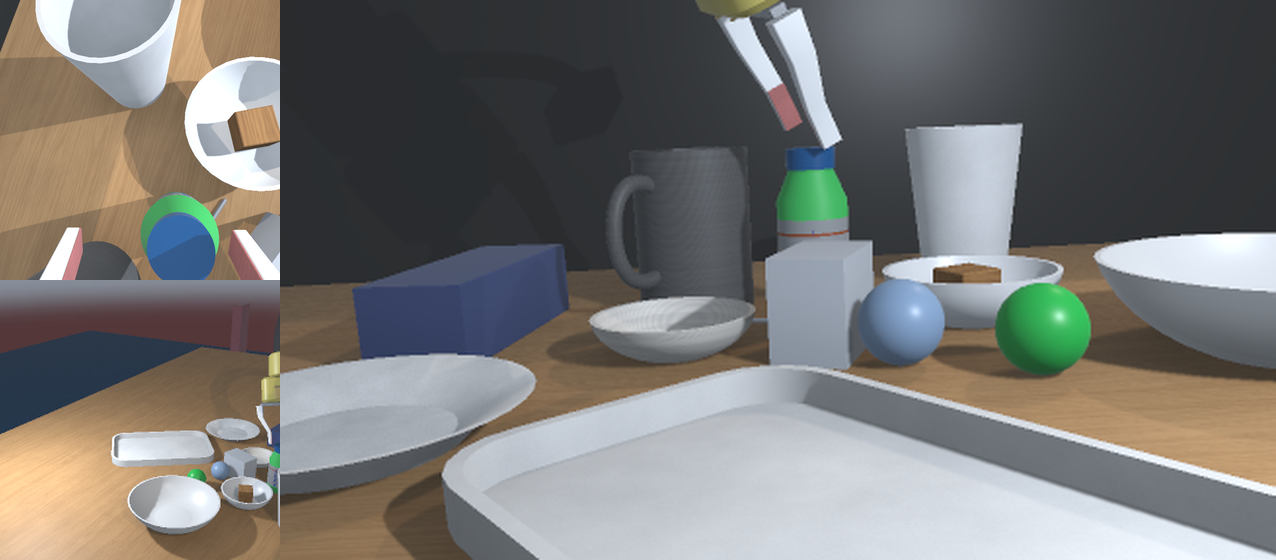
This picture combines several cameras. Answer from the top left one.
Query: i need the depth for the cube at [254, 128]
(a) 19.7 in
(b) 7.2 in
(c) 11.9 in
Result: b
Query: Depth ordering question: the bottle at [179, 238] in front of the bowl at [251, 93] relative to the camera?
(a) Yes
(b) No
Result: a
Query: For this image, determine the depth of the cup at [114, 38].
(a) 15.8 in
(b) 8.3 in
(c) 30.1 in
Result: b
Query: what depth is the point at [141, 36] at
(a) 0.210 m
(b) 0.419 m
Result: a
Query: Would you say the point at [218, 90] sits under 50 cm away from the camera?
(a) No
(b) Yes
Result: b
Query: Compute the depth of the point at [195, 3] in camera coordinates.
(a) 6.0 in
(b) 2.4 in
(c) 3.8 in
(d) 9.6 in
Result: d
